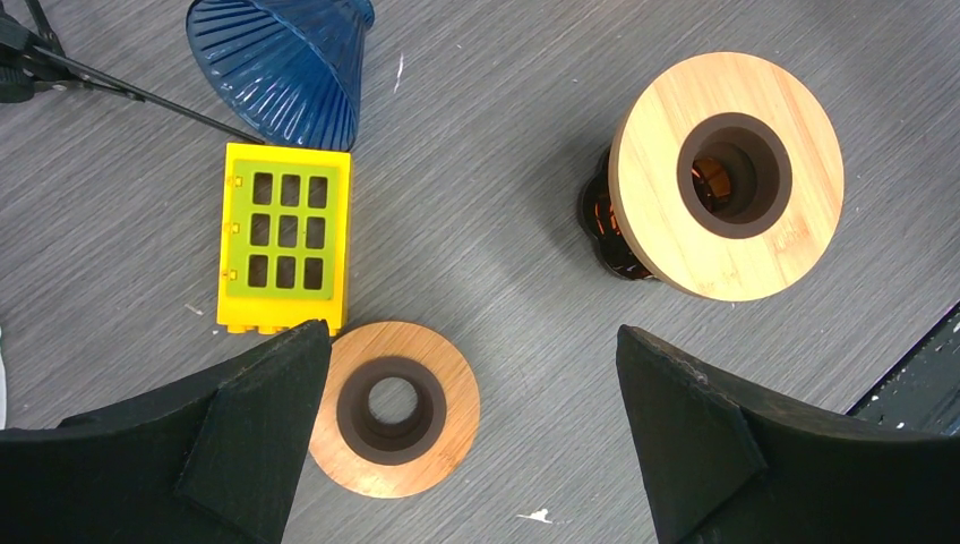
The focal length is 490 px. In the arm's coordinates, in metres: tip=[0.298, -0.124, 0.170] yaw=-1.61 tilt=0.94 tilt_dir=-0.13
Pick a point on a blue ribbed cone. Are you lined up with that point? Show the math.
Blue ribbed cone: at (277, 48)
Where the gripper would land if lowered vertically: (441, 320)
Offset right in the image ≈ -0.096 m
Offset up in the image ≈ 0.154 m
Image right, in the arm's axes = (cos(yaw), sin(yaw)) = (cos(-1.61), sin(-1.61)) = (-0.039, -0.999)
Image up, in the arm's axes = (-sin(yaw), cos(yaw)) = (0.999, -0.039)
Move = offset right × image right + offset up × image up = -0.096 × (-0.039, -0.999) + 0.154 × (0.999, -0.039) = (0.158, 0.090) m
Goal = tip + move = (0.298, -0.124) + (0.158, 0.090) = (0.456, -0.034) m
Distance to move = √(0.158² + 0.090²) = 0.182 m
Lined up (within 0.02 m)? 0.182 ≥ 0.02, so no
